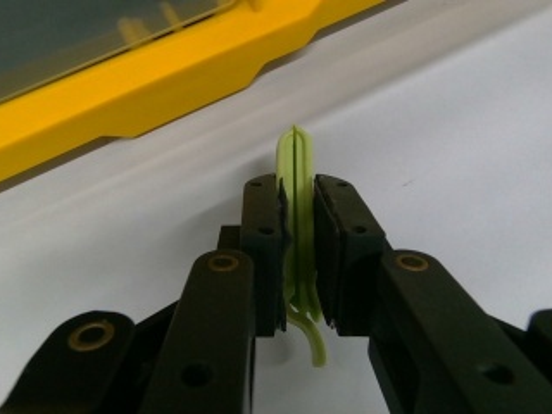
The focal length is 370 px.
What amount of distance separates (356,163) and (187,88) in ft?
0.21

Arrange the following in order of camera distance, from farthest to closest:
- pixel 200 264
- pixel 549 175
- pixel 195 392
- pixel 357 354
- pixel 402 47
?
pixel 402 47 → pixel 549 175 → pixel 357 354 → pixel 200 264 → pixel 195 392

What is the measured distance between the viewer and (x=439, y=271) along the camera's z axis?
0.07 meters

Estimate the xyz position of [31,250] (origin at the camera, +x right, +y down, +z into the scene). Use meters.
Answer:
(-0.078, 0.014, 0.117)

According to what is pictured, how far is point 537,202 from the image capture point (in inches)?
4.97

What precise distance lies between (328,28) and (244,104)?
0.05 m

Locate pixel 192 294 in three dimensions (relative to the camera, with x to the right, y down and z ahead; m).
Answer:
(-0.014, 0.015, 0.064)

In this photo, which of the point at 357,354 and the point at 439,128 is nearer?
the point at 357,354

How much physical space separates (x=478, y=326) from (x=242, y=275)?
3.9 cm

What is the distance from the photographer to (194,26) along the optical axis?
12.2cm

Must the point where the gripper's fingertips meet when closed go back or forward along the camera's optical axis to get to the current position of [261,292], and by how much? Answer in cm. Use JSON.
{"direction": "back", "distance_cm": 3.2}

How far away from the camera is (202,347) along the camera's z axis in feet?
0.17

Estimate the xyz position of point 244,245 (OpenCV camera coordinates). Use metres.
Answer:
(-0.007, 0.008, 0.079)

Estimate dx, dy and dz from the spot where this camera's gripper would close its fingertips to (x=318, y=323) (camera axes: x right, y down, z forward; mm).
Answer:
(3, 25, -12)

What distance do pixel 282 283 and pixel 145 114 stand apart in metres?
0.08

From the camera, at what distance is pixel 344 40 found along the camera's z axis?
152mm

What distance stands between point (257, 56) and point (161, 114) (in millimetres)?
39

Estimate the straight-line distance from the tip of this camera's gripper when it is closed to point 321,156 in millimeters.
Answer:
31

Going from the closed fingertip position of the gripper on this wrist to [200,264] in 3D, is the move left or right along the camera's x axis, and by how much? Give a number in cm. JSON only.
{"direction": "left", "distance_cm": 2.3}

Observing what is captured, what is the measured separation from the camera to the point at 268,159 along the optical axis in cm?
13.0

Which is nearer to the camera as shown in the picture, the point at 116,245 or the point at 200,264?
the point at 200,264

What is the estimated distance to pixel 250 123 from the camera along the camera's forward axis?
0.14 m

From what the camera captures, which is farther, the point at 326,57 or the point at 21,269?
the point at 326,57

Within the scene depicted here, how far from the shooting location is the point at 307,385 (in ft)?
0.34

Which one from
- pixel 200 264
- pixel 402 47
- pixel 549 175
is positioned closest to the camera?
pixel 200 264

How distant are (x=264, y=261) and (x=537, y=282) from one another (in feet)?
0.30

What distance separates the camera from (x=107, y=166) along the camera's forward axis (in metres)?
0.13
